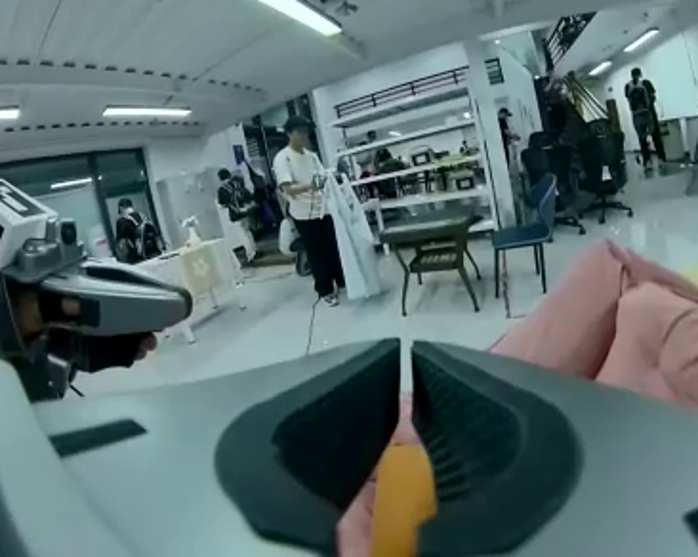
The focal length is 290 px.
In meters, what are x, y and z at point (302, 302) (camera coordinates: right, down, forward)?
(-0.453, 0.235, 2.897)

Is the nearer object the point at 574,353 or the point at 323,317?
the point at 574,353

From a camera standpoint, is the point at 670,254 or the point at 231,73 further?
the point at 231,73

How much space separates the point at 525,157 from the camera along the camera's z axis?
2.161 metres

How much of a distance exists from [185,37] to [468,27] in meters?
3.046

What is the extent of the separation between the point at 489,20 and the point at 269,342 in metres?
3.992

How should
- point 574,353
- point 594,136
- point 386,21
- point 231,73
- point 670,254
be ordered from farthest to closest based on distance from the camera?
point 231,73 → point 386,21 → point 594,136 → point 670,254 → point 574,353

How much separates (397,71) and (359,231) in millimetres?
2541

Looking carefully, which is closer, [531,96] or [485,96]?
[485,96]

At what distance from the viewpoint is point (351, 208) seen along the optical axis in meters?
2.170

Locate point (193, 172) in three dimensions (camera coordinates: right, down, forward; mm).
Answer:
(-2576, -1576, 4319)

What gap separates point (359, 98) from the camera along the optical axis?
341.9 cm

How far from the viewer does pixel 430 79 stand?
2.992 m

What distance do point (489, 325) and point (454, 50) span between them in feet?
11.065

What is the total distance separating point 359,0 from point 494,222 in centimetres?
273.5

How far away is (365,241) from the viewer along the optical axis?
227.8 centimetres

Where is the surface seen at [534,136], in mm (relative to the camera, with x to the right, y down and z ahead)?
(1683, -1245, 2040)

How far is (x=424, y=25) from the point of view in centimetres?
245.7

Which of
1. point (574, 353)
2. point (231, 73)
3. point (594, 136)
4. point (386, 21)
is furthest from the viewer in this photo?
point (231, 73)

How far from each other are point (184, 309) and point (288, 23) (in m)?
3.131

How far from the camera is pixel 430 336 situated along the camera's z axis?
5.881ft

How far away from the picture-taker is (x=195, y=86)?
2.976 m

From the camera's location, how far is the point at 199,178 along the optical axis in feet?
14.372
